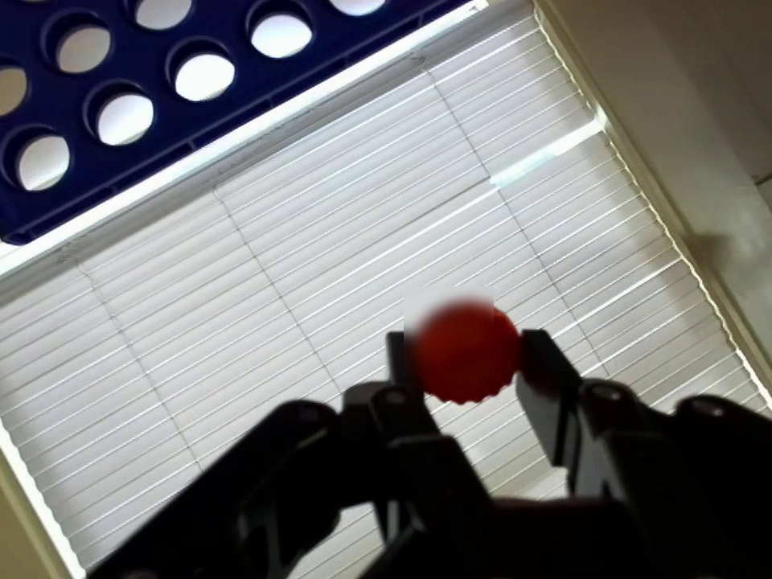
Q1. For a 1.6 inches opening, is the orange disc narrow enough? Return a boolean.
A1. True

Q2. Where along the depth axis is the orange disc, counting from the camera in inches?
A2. Around 6.0 inches

